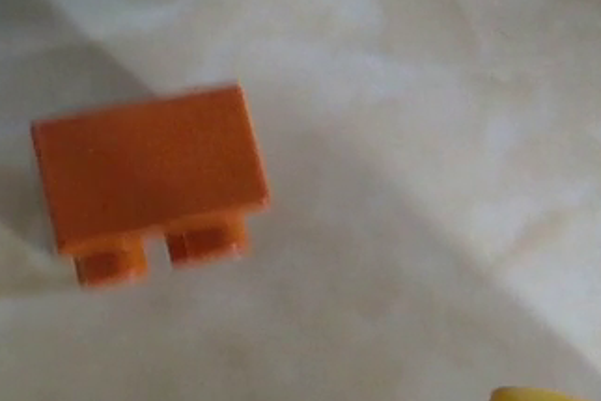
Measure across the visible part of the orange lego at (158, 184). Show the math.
Real size ≈ 3.1 cm
Edges: (50, 208), (259, 162)
Size in the image = √((259 − 50)² + (208 − 162)²) = 214 px
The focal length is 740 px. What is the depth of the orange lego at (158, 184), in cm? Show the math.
Depth = focal length × real size ÷ size in the image = 740 × 3.1 ÷ 214 = 10.7 cm
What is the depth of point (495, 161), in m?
0.152
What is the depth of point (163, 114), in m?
0.106
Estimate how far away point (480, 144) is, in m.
0.152
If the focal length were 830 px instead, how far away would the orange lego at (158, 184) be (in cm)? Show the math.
Depth = focal length × real size ÷ size in the image = 830 × 3.1 ÷ 214 = 12.0 cm
